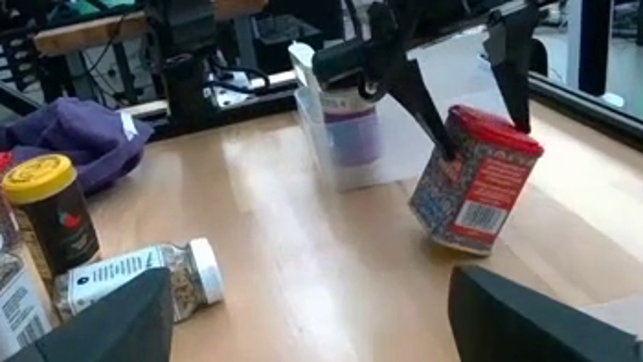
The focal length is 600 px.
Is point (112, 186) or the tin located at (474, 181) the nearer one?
Going with the tin located at (474, 181).
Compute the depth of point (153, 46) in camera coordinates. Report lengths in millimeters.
About 717 millimeters.
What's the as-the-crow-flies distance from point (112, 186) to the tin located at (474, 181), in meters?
About 0.395 meters apart.
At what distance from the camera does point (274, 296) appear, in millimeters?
About 414 millimeters.
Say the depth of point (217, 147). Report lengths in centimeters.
Close to 68.4 centimeters.
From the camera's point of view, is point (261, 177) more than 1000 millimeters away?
No
